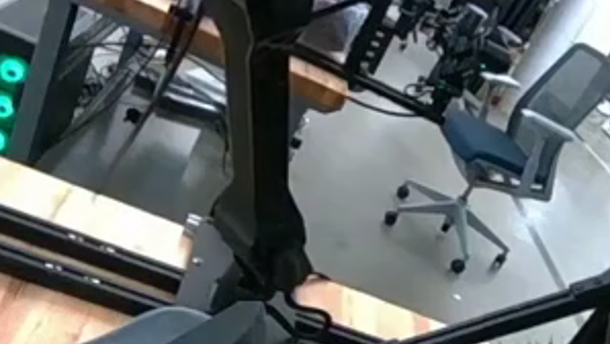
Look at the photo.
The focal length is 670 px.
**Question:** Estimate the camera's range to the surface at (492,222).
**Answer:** about 381 centimeters

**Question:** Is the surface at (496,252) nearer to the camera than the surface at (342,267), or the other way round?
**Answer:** the surface at (342,267)

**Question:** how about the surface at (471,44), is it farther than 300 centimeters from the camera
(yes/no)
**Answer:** no

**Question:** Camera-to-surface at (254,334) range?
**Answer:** about 10 centimeters

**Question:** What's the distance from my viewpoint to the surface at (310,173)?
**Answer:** about 342 centimeters

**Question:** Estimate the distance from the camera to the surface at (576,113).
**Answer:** about 314 centimeters

